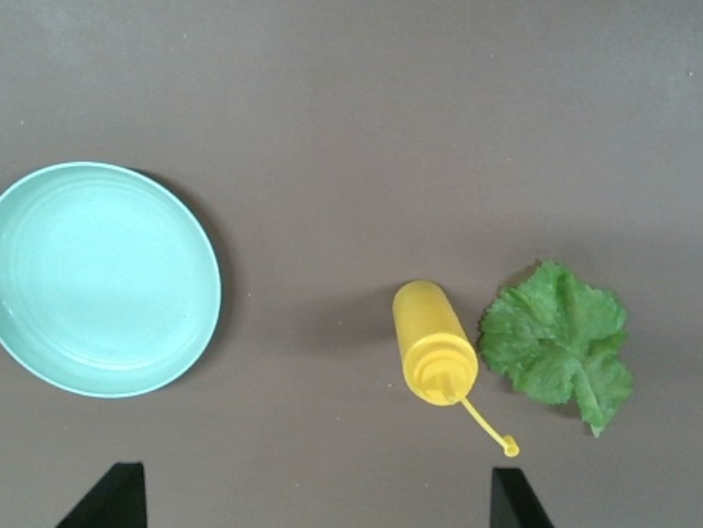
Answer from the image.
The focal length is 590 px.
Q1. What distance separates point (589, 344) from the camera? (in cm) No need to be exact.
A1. Approx. 50cm

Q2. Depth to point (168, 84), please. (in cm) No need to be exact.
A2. Approx. 46cm

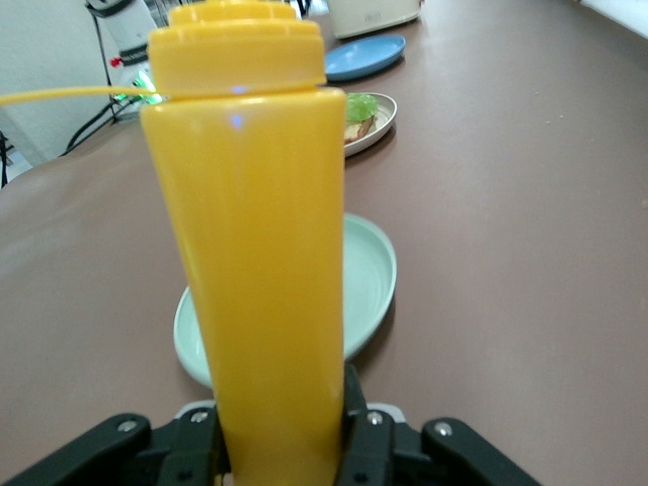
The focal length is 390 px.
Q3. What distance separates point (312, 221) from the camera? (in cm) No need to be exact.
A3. Approx. 8cm

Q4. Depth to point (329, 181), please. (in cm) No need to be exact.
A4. Approx. 8cm

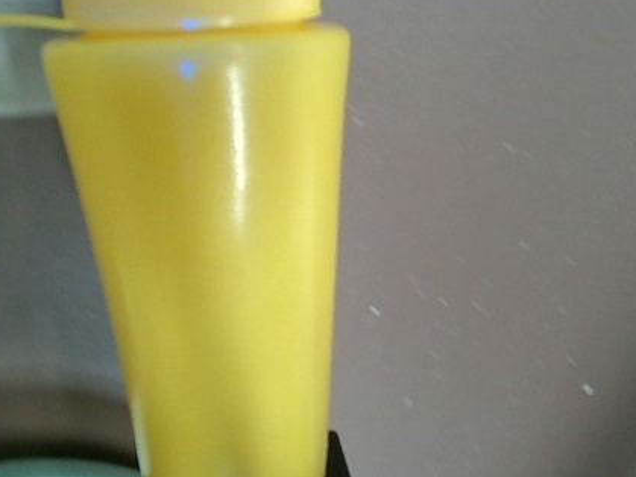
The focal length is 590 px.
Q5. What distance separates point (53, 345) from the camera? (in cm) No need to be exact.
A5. Approx. 21cm

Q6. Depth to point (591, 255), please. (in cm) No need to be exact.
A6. Approx. 30cm

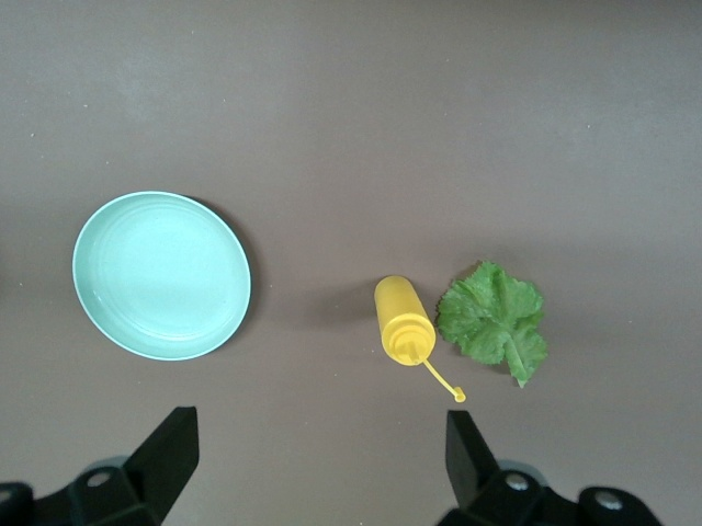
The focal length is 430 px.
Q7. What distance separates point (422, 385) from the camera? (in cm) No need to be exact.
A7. Approx. 54cm

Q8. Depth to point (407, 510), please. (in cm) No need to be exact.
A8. Approx. 59cm

